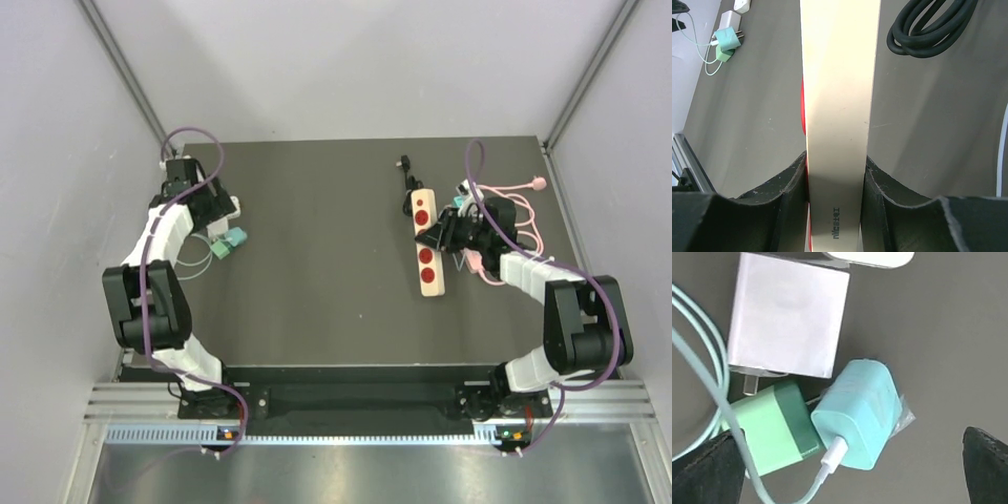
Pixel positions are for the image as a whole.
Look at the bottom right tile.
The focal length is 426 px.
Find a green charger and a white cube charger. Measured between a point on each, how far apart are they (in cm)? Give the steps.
Green charger: at (777, 430), depth ≈ 22.3 cm
White cube charger: at (788, 315), depth ≈ 21.1 cm
Gap in the image plane ≈ 5.9 cm
Depth gap = 22.3 − 21.1 = 1.2 cm
Total distance = √(gap in the image plane² + depth gap²) = √(5.9² + 1.2²) = 6.0 cm
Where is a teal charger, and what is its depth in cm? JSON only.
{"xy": [859, 413], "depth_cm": 21.1}
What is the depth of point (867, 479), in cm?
26.9
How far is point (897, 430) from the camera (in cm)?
26.5
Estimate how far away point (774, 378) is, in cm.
24.0
